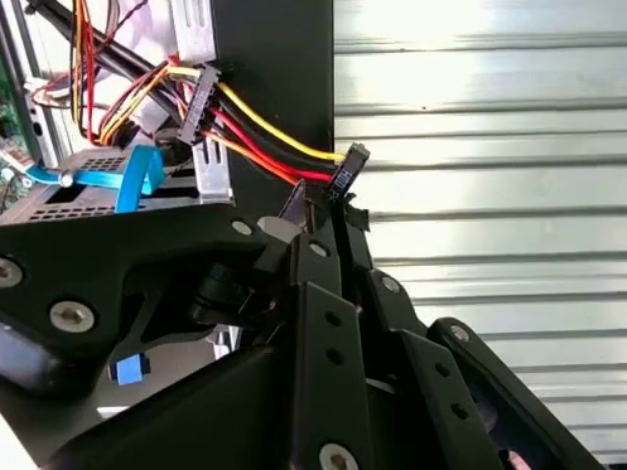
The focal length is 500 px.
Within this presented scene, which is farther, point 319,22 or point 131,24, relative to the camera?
point 131,24

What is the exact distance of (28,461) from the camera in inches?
2.31

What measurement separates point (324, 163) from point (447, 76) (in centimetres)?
20.2

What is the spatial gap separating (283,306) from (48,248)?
1.75 inches

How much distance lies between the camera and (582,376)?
0.469m

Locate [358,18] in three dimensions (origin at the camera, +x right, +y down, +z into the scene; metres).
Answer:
(0.028, -0.135, 0.317)

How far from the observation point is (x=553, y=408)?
1.594ft

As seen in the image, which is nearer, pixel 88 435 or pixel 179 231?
pixel 88 435

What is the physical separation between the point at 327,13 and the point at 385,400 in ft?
0.376

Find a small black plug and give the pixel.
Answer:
(352, 159)

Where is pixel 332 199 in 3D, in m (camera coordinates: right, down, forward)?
(0.006, -0.011, 0.159)

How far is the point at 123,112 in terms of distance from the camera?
0.261 m

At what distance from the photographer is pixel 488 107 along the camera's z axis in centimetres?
34.9

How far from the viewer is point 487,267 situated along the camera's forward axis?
0.409 meters

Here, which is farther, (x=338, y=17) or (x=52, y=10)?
(x=338, y=17)

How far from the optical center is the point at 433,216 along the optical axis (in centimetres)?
38.5

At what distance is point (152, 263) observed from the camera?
0.295 ft

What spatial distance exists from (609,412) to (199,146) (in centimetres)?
50.4
